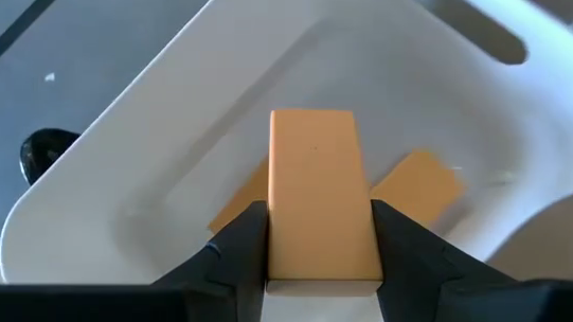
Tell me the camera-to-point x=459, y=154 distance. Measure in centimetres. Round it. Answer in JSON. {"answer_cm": 17}
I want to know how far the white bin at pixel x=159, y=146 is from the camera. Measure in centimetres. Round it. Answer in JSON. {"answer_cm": 17}
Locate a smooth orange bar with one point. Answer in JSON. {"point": [311, 196]}
